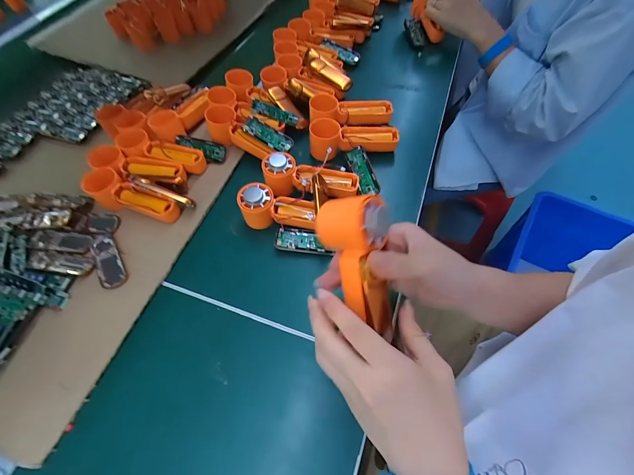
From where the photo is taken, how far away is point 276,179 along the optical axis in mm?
386

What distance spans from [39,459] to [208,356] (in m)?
0.167

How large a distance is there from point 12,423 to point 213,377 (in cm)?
19.1

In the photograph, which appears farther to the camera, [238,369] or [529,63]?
[529,63]

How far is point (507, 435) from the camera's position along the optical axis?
0.780 feet

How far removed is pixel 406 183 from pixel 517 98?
248 mm

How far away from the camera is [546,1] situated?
45.2cm

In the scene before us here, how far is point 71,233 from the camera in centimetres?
39.2

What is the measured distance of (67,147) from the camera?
1.627ft

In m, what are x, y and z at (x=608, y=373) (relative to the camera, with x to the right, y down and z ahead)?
(0.194, 0.090, 0.196)

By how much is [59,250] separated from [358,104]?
1.520 feet

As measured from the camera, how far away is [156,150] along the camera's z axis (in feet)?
1.441

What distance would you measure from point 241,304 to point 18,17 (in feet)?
3.605

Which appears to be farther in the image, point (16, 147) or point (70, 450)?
point (16, 147)

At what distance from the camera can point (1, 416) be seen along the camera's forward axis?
288 millimetres

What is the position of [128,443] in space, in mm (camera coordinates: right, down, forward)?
(-179, 197, 281)

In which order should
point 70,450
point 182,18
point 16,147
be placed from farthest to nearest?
point 182,18 → point 16,147 → point 70,450

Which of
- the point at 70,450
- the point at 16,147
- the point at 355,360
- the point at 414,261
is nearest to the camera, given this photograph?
the point at 355,360

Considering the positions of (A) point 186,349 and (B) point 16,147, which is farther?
(B) point 16,147

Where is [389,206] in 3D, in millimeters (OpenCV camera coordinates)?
(174, -73, 705)

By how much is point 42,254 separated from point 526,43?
0.816 m

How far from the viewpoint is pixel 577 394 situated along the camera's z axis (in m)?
0.210

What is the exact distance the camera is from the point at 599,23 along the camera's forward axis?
404 mm
